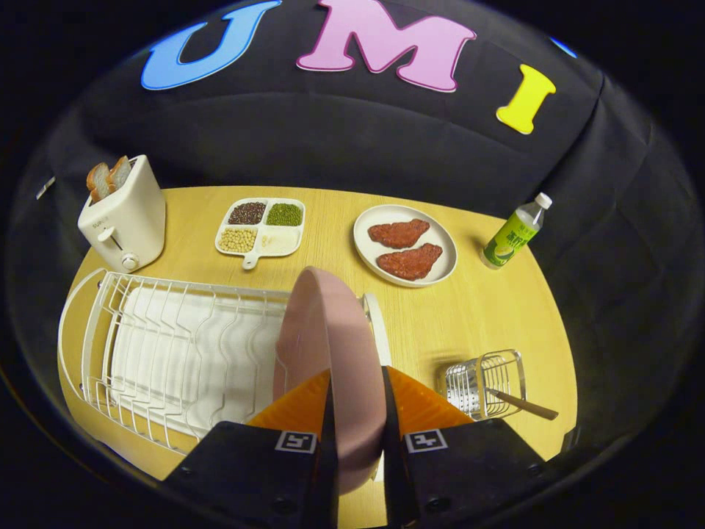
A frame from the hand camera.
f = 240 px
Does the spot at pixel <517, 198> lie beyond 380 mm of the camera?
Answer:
Yes.
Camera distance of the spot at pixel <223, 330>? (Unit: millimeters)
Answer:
Around 278 mm.
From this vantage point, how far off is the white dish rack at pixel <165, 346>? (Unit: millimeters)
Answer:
Around 241 mm.
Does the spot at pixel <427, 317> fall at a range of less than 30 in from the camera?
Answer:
Yes.
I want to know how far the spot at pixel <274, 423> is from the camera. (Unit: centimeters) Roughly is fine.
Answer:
Around 7 cm.
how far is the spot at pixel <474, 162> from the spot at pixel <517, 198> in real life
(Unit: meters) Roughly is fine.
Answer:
Around 0.31 m.
